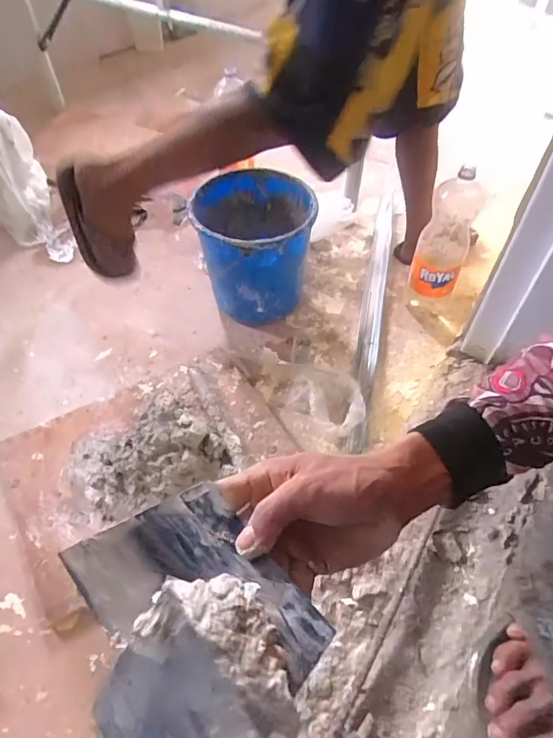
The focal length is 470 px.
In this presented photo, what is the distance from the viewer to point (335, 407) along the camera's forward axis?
948mm

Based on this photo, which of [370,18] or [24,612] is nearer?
[370,18]

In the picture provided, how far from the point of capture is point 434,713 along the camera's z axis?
1.377 ft

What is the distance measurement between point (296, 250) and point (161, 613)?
2.597ft

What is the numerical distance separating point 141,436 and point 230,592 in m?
0.61

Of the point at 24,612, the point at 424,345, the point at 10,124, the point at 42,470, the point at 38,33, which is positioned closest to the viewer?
the point at 24,612

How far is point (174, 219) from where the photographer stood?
4.275ft

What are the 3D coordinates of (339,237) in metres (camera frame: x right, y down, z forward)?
(0.164, -0.341, 1.225)

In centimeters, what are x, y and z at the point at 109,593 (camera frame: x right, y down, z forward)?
(-9.4, 12.6, 26.6)

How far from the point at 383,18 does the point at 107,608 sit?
27.26 inches

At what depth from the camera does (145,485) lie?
2.693ft

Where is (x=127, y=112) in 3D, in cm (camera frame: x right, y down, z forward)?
(-50.5, -86.9, 159.8)

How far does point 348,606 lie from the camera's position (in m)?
0.49

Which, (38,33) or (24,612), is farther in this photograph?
(38,33)

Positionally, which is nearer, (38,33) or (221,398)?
(221,398)

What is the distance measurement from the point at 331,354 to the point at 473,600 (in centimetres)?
61.8

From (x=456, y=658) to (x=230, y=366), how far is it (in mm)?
678

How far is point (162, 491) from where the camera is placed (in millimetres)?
816

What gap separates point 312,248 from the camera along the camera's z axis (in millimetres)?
1226

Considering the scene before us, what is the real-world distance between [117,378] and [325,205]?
67.3cm

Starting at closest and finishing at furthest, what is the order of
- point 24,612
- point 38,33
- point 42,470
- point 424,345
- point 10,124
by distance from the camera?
point 24,612 → point 42,470 → point 424,345 → point 10,124 → point 38,33

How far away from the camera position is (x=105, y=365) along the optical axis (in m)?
1.01

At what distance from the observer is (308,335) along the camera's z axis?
1.07m
